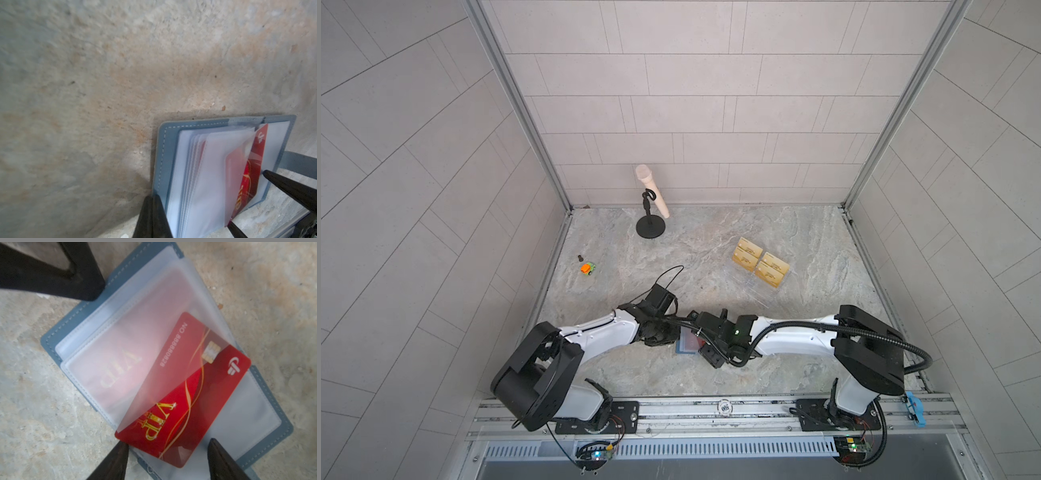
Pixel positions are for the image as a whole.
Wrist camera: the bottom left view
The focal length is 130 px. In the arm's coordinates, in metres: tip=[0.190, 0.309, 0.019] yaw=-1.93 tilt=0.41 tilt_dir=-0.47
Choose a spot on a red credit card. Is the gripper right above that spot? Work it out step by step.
Red credit card: at (198, 398)
Where the gripper would land: (164, 447)
Gap right in the picture ≈ 0.022 m
Gap up in the picture ≈ 0.033 m
Picture right, in the arm's axes = (cos(yaw), sin(yaw)) = (cos(-1.93), sin(-1.93)) = (-0.352, -0.936)
Picture up, in the arm's axes = (-sin(yaw), cos(yaw)) = (0.936, -0.352)
Move = gap right × picture right + gap up × picture up = 0.022 × (-0.352, -0.936) + 0.033 × (0.936, -0.352) = (0.023, -0.032) m
Goal = tip + move = (0.190, 0.309) + (0.023, -0.032) = (0.213, 0.277) m
Distance to move = √(0.023² + (-0.032)²) = 0.039 m
Lined up (within 0.02 m)? 0.039 ≥ 0.02, so no
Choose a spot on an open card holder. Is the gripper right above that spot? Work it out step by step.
Open card holder: at (50, 337)
Where the gripper would land: (164, 447)
Gap right in the picture ≈ -0.076 m
Gap up in the picture ≈ 0.072 m
Picture right, in the arm's axes = (cos(yaw), sin(yaw)) = (cos(-1.93), sin(-1.93)) = (-0.352, -0.936)
Picture up, in the arm's axes = (-sin(yaw), cos(yaw)) = (0.936, -0.352)
Move = gap right × picture right + gap up × picture up = -0.076 × (-0.352, -0.936) + 0.072 × (0.936, -0.352) = (0.094, 0.046) m
Goal = tip + move = (0.190, 0.309) + (0.094, 0.046) = (0.284, 0.355) m
Distance to move = √(0.094² + 0.046²) = 0.105 m
Lined up (within 0.02 m)? 0.105 ≥ 0.02, so no
